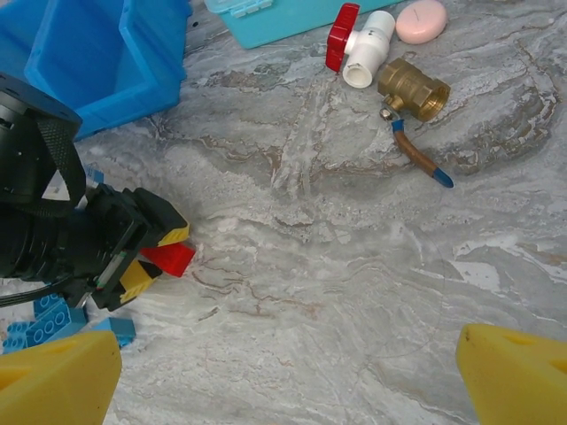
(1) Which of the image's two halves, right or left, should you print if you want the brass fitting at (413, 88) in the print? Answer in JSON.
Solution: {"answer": "right"}
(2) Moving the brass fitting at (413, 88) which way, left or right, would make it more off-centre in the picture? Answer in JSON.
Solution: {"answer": "right"}
